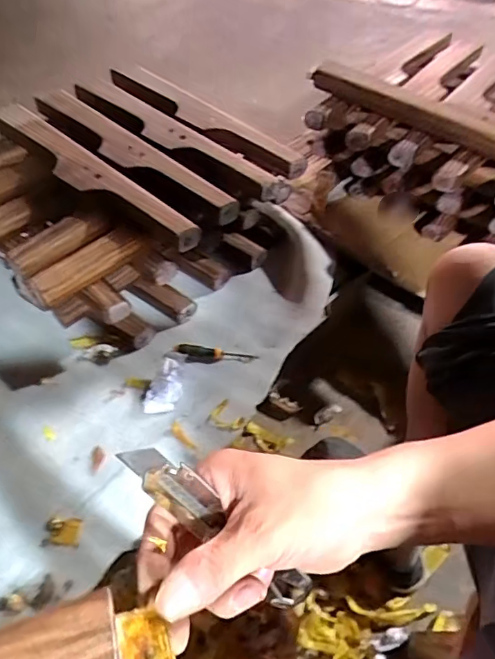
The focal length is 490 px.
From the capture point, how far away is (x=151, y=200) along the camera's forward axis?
2.610 feet

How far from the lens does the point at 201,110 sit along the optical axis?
3.351 feet

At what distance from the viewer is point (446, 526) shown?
298 mm

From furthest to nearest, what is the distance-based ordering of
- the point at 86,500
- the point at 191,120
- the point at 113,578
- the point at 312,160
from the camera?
the point at 312,160
the point at 191,120
the point at 86,500
the point at 113,578

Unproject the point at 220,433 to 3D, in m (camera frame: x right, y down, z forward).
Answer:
(-0.039, 0.153, 0.726)

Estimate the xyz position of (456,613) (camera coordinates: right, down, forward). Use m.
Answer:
(0.302, 0.411, 0.712)

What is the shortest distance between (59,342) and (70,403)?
0.409ft

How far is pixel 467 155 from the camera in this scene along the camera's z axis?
886 millimetres

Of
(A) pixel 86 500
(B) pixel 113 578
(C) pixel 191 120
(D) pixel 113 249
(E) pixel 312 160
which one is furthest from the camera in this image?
(E) pixel 312 160

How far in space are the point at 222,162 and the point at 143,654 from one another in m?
0.798

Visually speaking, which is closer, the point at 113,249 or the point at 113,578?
the point at 113,578

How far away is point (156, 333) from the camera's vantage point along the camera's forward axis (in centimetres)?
83.7

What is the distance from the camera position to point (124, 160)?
887 millimetres

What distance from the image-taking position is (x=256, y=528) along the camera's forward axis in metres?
0.242

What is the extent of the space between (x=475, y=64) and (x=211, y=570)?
1.386 m

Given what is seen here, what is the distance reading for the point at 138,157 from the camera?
0.888 metres

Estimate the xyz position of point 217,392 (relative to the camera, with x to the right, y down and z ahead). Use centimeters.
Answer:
(-4.7, 9.8, 76.9)

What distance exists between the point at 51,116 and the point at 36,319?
44.9 centimetres

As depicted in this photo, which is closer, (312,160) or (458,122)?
(458,122)

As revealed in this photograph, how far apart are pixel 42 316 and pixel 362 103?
801 mm

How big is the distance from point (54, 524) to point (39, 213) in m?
0.548

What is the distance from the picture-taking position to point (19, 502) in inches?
25.60

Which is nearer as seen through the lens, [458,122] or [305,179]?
[458,122]
